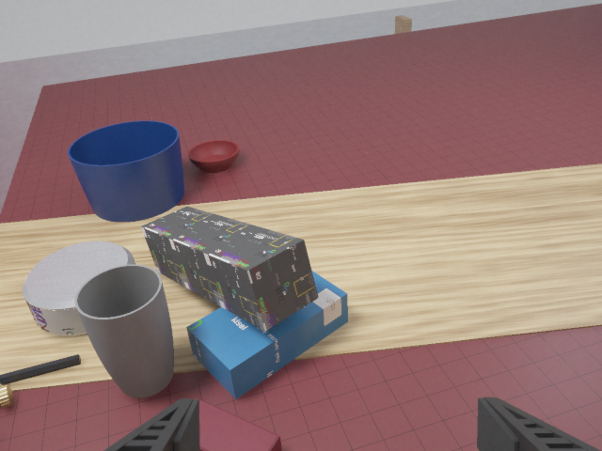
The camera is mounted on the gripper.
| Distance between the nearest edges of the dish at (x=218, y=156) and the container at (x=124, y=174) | 0.022 meters |
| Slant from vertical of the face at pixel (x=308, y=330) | 0 deg |
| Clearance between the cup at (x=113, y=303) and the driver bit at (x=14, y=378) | 0.033 meters |
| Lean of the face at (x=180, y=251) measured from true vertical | 0 deg |
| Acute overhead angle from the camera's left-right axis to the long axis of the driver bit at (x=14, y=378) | 18 deg |
